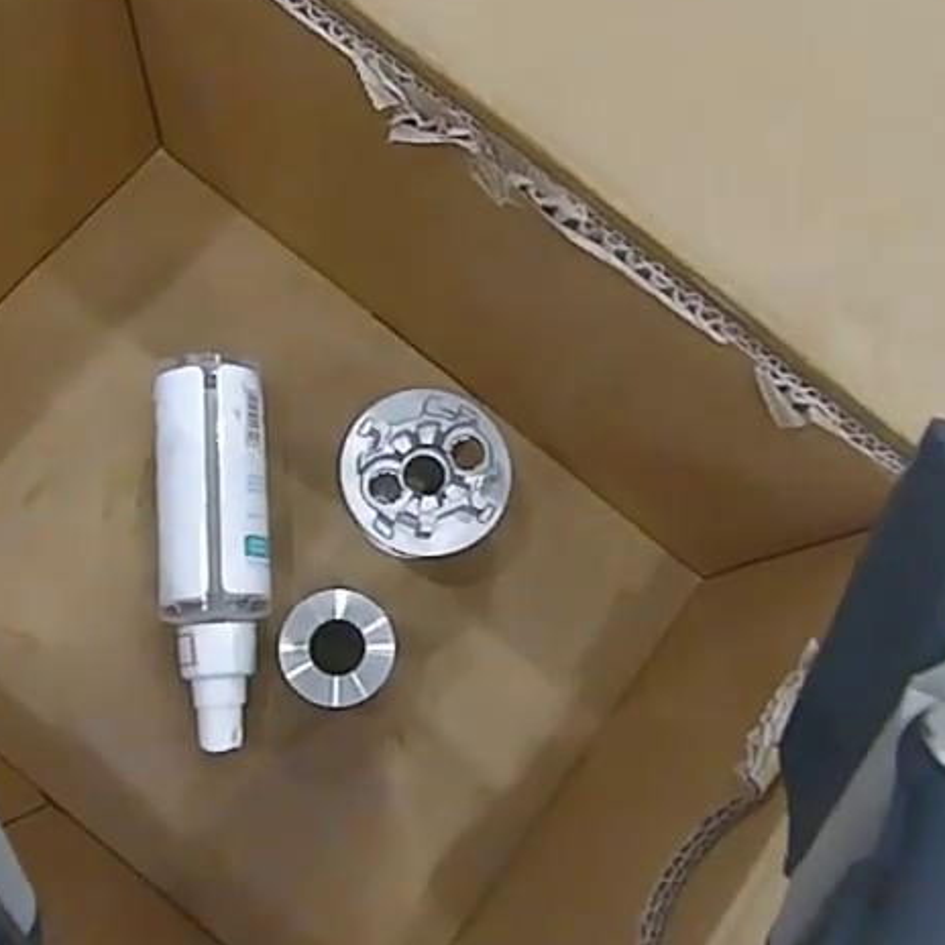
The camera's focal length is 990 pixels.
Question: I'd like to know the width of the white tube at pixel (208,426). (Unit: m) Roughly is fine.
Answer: Probably around 0.04 m.

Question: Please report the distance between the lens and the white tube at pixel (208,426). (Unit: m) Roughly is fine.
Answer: About 0.36 m from the camera.

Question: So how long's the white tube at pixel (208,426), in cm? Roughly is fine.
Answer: Looks like 14 cm.

